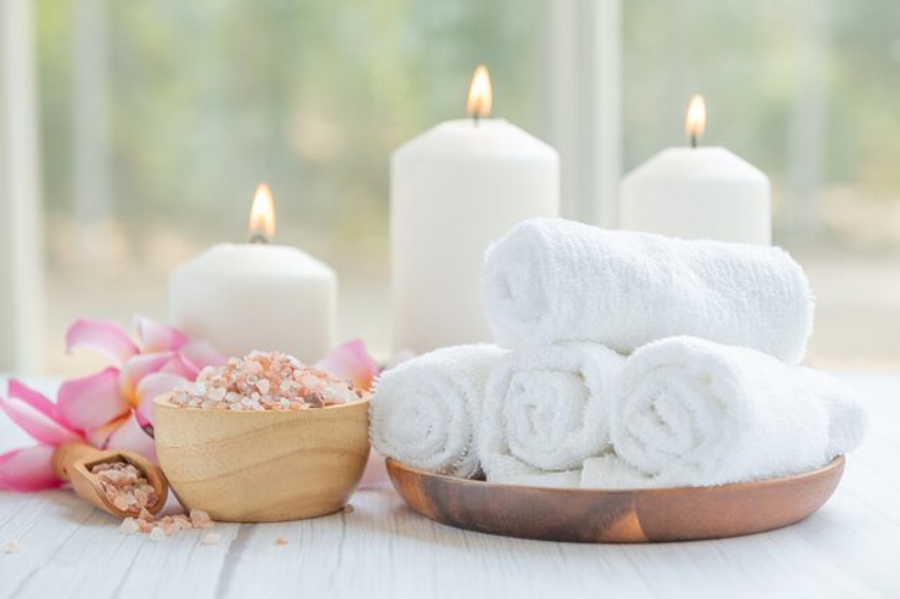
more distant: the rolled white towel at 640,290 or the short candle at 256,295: The short candle
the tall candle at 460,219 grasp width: 106 mm
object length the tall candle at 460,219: 188 mm
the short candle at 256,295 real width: 107 mm
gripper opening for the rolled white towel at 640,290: 60 mm
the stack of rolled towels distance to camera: 1031 mm
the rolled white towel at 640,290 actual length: 171 mm
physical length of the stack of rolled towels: 235 mm
